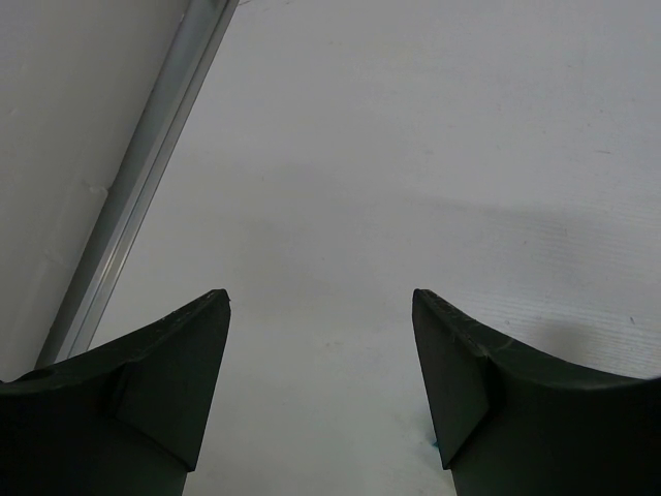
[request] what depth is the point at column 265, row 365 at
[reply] Around 31.6 cm.
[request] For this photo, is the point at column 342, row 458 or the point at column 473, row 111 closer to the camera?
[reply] The point at column 342, row 458, it seems.
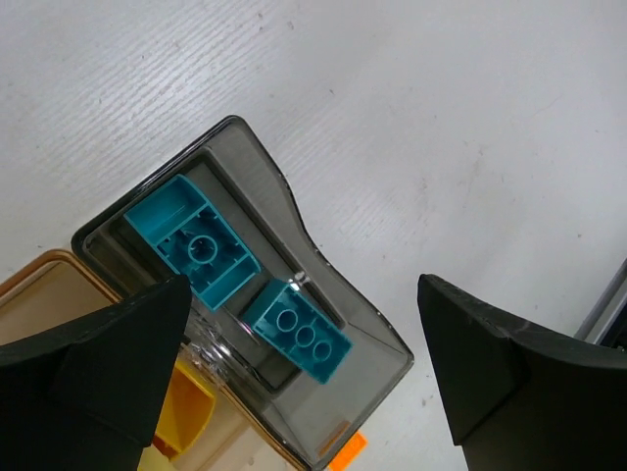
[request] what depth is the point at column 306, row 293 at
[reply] Around 24.9 cm.
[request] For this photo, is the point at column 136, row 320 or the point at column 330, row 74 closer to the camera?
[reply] The point at column 136, row 320, it seems.
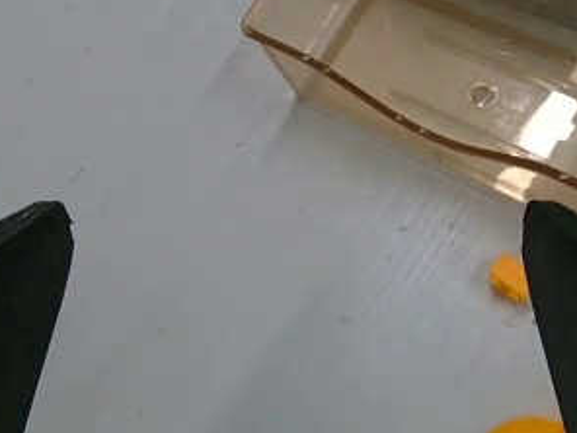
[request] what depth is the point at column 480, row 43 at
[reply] Around 32.6 cm.
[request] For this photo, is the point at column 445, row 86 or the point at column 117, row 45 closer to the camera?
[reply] The point at column 445, row 86, it seems.
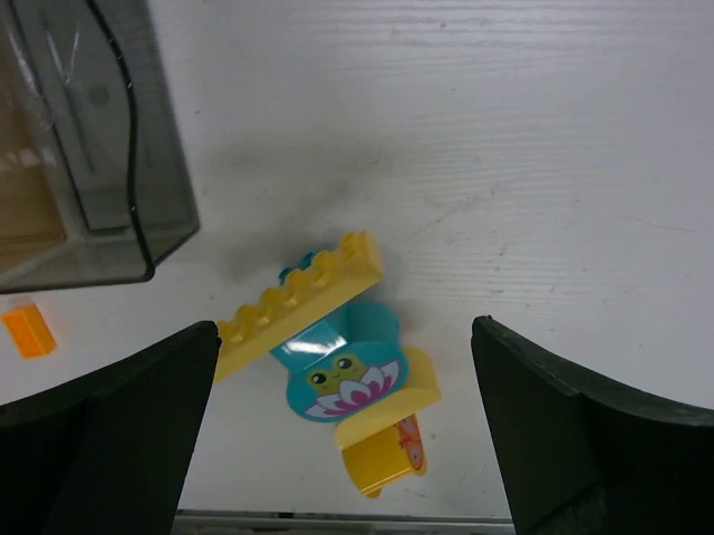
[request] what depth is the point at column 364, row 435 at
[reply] Around 23.1 cm.
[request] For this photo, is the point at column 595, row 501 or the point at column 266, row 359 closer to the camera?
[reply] The point at column 595, row 501, it seems.
